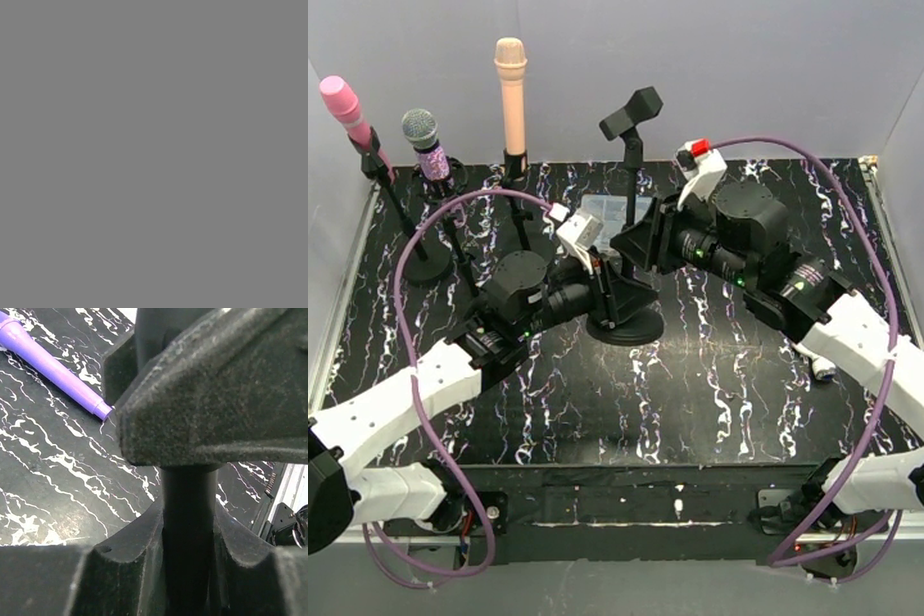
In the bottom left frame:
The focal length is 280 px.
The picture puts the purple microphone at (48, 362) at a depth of 47.4 centimetres.
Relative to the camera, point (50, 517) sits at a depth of 38.3 centimetres.
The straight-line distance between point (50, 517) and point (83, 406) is 19.6 centimetres.
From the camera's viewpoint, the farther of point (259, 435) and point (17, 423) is point (17, 423).
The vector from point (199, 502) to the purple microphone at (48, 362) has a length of 46.1 centimetres.
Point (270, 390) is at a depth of 5.0 centimetres.
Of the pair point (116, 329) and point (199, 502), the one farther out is point (116, 329).
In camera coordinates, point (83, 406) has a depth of 48.4 centimetres.
